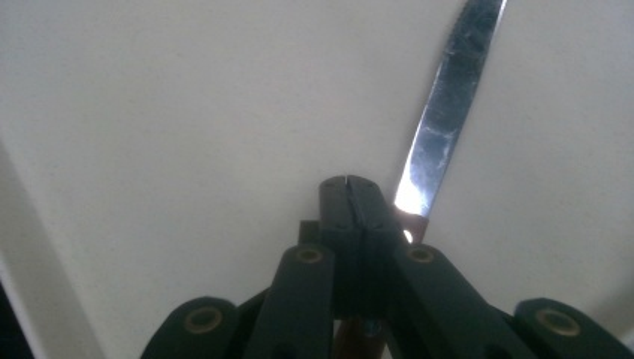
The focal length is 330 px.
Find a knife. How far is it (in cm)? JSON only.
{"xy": [447, 112], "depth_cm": 12.3}
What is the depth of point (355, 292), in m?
0.08
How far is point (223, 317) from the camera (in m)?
0.06
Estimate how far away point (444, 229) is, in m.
0.12
